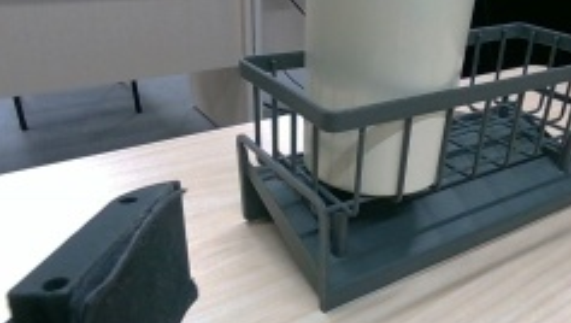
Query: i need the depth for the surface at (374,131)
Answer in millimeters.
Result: The depth is 243 mm.
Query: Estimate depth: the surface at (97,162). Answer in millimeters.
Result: Somewhere near 407 mm.
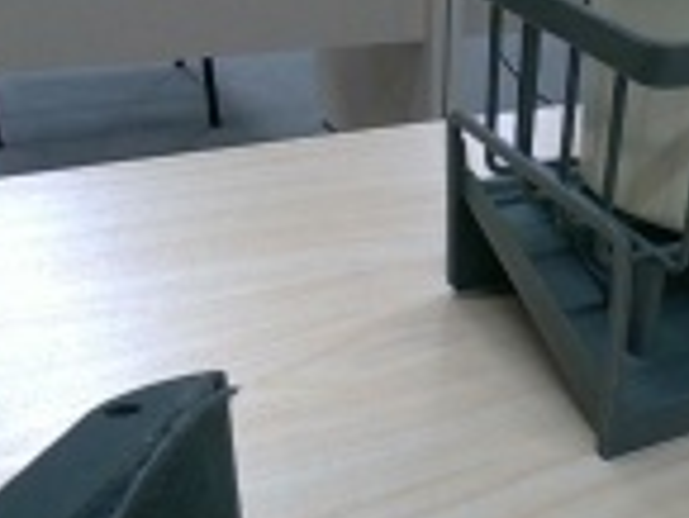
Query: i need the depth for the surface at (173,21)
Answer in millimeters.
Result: The depth is 1546 mm.
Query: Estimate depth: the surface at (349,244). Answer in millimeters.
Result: Somewhere near 362 mm.
